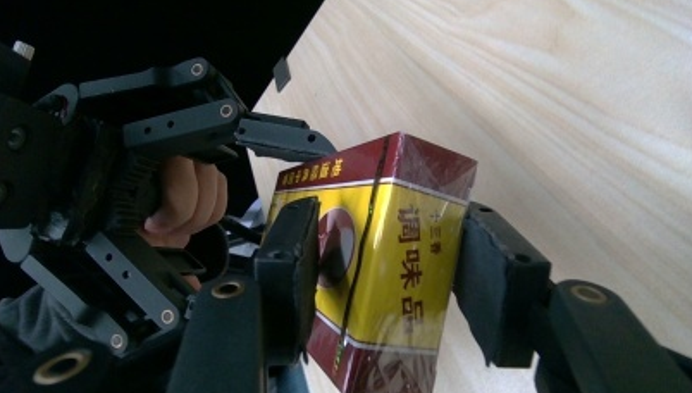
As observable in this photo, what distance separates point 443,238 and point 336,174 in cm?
4.5

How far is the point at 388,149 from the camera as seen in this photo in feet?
0.273

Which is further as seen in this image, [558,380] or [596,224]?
[596,224]

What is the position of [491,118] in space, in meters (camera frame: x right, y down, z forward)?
(0.079, -0.043, 0.202)

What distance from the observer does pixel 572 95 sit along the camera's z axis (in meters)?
0.173

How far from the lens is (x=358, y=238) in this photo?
9.8cm

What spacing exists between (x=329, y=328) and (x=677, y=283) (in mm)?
122

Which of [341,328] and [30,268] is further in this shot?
[30,268]

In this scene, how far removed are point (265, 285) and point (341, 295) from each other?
1.19 inches

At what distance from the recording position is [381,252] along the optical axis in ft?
0.297

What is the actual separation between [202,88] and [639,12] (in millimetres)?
189

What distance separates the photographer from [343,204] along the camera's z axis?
108mm

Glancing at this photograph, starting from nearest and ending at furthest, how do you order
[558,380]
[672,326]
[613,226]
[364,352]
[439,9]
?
[558,380] → [364,352] → [672,326] → [613,226] → [439,9]

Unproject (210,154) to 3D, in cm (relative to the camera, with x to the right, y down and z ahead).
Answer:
(-6.2, -2.0, 17.3)

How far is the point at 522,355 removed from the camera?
73mm

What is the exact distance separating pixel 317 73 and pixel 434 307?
12.29 inches

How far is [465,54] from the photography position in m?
0.229

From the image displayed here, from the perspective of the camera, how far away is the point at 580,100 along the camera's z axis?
169 mm

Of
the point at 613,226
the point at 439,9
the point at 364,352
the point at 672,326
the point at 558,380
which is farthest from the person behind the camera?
the point at 439,9

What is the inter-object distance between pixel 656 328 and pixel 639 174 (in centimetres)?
5.7

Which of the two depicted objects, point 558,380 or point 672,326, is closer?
point 558,380

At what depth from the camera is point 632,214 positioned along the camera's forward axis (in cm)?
14.3

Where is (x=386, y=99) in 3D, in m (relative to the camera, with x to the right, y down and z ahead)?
(0.030, -0.071, 0.274)
